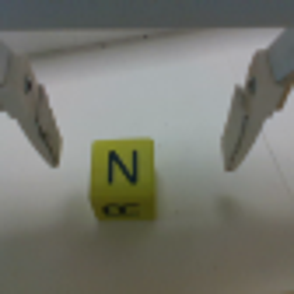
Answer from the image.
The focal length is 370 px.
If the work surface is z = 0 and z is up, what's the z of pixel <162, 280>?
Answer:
0 millimeters
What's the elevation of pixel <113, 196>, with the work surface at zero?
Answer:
31 millimeters
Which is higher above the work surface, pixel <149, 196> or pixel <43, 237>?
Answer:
pixel <149, 196>
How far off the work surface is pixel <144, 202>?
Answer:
26 millimeters
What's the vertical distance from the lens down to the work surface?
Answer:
202 millimeters
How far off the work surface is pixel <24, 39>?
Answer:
15 millimeters
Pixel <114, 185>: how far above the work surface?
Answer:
33 millimeters
